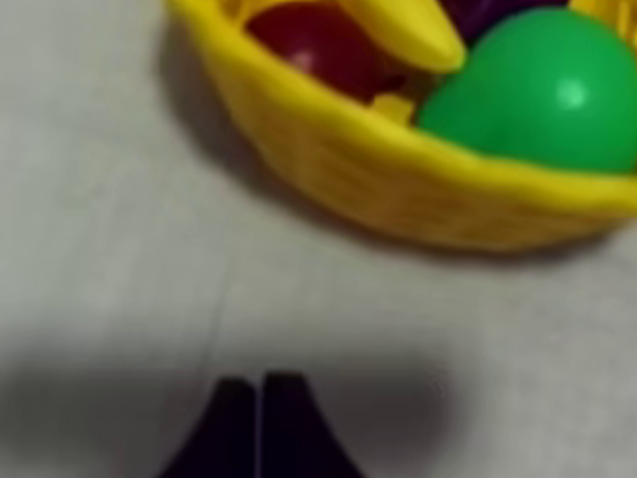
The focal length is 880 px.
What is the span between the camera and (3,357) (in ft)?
0.85

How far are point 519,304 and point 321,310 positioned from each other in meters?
0.07

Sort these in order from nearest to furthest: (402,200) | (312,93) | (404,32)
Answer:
(312,93)
(402,200)
(404,32)

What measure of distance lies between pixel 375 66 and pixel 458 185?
0.307 ft

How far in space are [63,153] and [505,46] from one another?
14.5cm

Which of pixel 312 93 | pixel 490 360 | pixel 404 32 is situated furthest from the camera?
pixel 490 360

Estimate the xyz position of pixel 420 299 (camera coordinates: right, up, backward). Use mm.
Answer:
(34, -20, -287)

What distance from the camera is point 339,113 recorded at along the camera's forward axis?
0.18 metres

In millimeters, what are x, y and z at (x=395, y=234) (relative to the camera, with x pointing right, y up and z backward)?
(23, 1, -264)

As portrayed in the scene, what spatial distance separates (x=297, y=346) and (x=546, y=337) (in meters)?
0.09

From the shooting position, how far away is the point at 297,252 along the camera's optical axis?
0.28 m

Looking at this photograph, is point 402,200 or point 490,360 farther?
point 490,360

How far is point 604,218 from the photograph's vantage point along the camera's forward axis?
20.3 cm

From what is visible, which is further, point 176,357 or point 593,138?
point 176,357

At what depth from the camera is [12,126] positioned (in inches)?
10.95

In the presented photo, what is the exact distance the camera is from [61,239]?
10.70 inches

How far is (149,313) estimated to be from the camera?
0.27 meters

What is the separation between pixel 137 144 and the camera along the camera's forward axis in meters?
0.28

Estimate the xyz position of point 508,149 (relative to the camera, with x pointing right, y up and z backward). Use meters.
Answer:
(0.054, 0.025, -0.242)

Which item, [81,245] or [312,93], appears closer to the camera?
[312,93]

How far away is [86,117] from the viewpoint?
28.3 cm

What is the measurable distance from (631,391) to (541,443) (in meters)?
0.04
